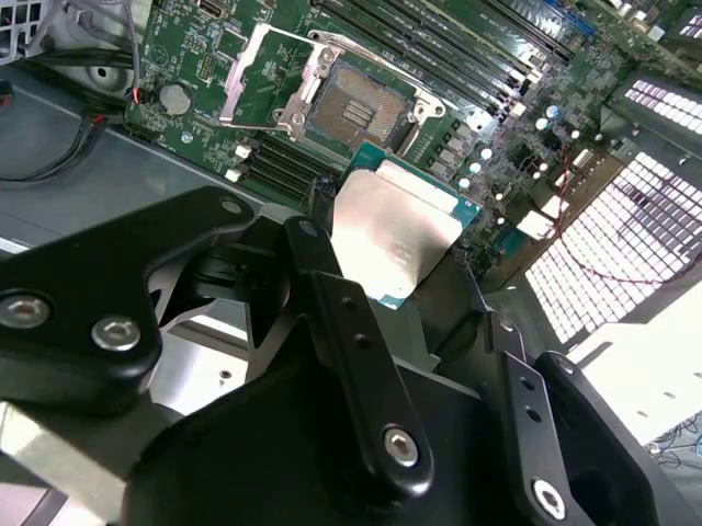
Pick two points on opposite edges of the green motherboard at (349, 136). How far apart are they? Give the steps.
True size ~ 32.0 cm
Edges: (140, 136), (600, 136)
Size in pixels = 600 - 140 = 460 px
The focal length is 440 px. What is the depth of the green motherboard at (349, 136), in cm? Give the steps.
Distance = focal length * true size / size in pixels = 440 * 32.0 / 460 = 30.6 cm
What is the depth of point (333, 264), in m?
0.102
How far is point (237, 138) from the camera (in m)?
0.309
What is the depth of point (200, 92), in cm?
29.2
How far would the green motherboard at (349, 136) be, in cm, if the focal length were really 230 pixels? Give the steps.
Distance = focal length * true size / size in pixels = 230 * 32.0 / 460 = 16.0 cm
